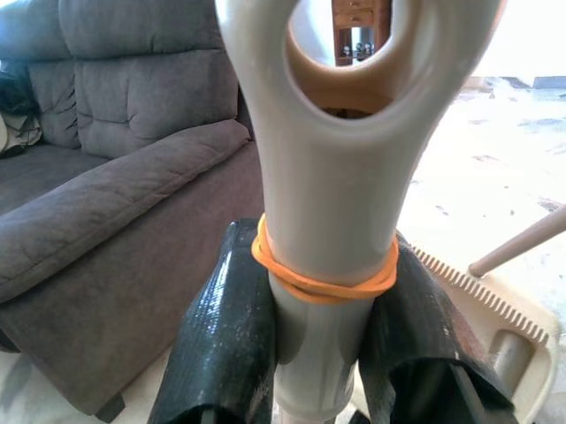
> Give me the depth of pixel (456, 87). A rough figure will do.
7 cm.
> Using depth, how far is the cream brush handle at pixel (332, 213) from pixel (309, 300)? A rough figure will do.
2 cm.
> What is the distance between the camera and the cream brush handle at pixel (332, 213)? A rough figure will do.
7 cm.
> distance camera pixel (128, 137)
A rough figure will do.
102 cm.
> What's the range from the camera to pixel (411, 143)? A rough figure will do.
7 cm.
> Now determine: pixel (19, 277) or pixel (418, 269), which is farther from the camera?
Pixel (19, 277).
> Pixel (129, 292) is how far from the camera? A rough figure will do.
75 cm.
> In this image, is pixel (309, 300) over 4 cm away from the camera?
Yes.
